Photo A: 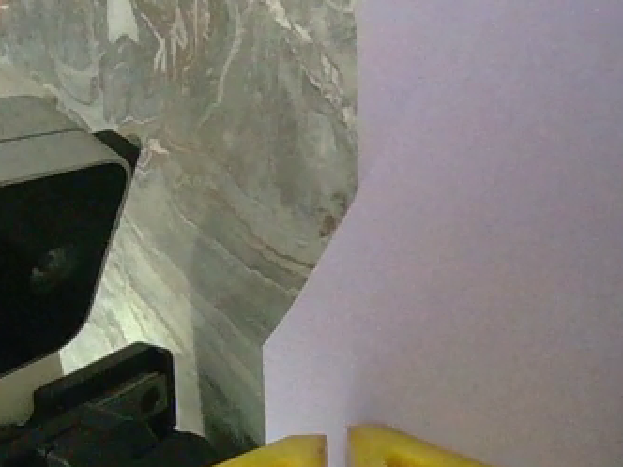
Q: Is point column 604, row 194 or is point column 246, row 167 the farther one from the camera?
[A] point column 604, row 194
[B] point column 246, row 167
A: [B] point column 246, row 167
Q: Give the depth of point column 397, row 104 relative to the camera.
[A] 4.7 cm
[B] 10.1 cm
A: [B] 10.1 cm
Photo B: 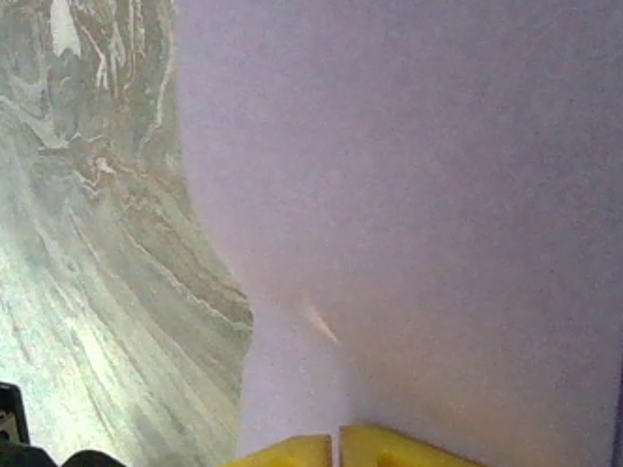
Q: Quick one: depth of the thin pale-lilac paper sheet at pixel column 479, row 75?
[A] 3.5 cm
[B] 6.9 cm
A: [B] 6.9 cm
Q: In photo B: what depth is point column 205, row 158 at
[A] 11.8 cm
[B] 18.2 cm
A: [A] 11.8 cm
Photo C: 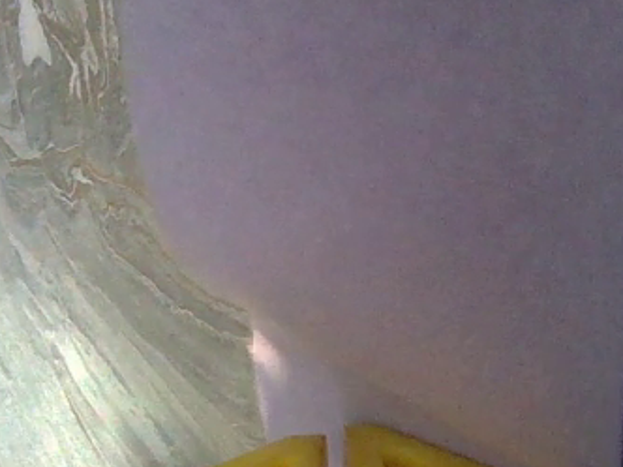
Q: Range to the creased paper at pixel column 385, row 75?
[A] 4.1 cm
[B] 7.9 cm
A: [B] 7.9 cm
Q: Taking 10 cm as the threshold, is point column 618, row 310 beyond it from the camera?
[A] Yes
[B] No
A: [B] No
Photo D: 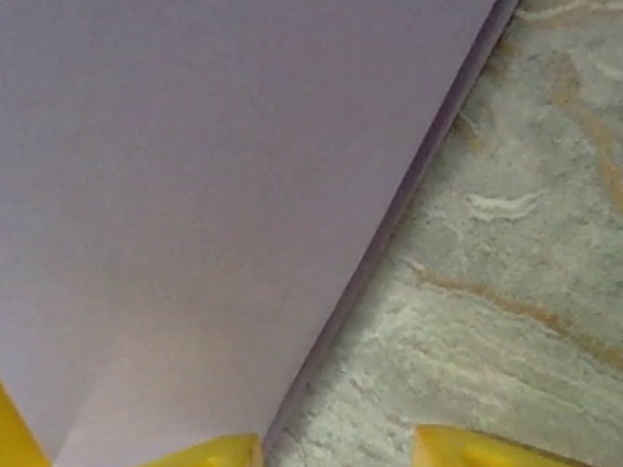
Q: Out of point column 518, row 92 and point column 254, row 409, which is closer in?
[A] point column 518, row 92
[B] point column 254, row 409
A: [A] point column 518, row 92
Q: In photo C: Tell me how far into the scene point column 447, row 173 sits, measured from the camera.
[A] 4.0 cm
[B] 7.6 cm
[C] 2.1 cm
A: [B] 7.6 cm
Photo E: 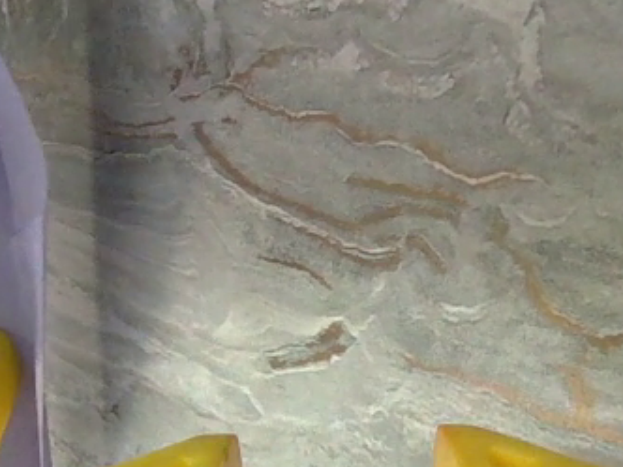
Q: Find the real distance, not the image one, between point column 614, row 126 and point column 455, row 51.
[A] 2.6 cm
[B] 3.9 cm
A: [A] 2.6 cm
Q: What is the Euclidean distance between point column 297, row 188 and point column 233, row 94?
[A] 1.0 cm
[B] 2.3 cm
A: [B] 2.3 cm
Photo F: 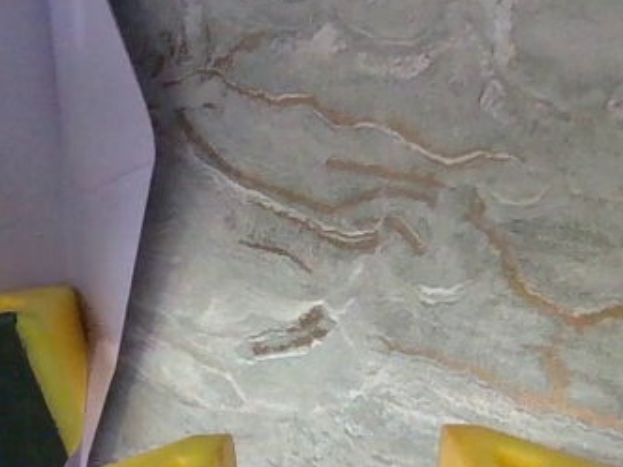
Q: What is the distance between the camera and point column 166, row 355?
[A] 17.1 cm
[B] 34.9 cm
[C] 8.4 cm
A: [A] 17.1 cm
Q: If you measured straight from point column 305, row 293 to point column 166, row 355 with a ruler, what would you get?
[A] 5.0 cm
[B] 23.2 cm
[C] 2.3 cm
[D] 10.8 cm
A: [A] 5.0 cm
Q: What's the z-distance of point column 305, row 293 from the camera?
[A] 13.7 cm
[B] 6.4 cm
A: [A] 13.7 cm
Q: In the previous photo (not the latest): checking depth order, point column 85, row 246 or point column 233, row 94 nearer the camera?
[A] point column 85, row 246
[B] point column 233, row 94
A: [B] point column 233, row 94
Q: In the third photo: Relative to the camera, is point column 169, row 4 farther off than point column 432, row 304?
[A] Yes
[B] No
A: [A] Yes
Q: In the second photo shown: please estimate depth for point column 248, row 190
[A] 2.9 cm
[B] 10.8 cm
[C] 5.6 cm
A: [B] 10.8 cm
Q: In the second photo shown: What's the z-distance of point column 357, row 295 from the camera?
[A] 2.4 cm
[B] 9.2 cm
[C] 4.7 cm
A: [B] 9.2 cm
